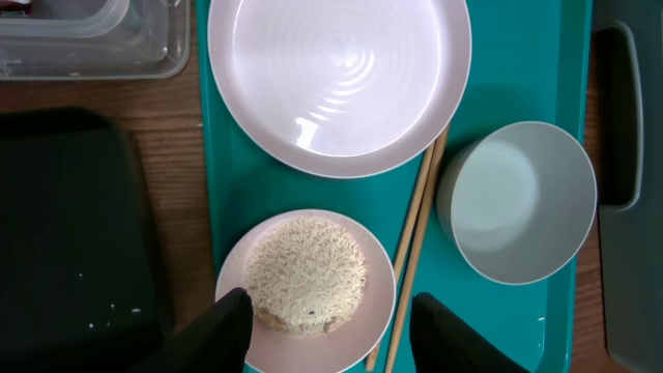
- I want to know how far the spot at pixel 39,302 is from the spot at pixel 219,92. (in m) A rough figure will do. Number only.
= 0.20
- Give the 3D distance separating the spot at pixel 581,190 and the spot at pixel 272,250. (in m) A rough figure will do. Number only.
= 0.24
- At what distance from the camera does the spot at pixel 39,302 appear, in m? A rough figure will do. Number only.
= 0.24
- In three-dimensional space, how far apart are the spot at pixel 444,63 and the spot at pixel 195,128, in m? A rough figure will do. Number only.
= 0.19
- How far is the spot at pixel 581,190 from me, looking through this camera, in m? A rough figure will do. Number only.
= 0.25
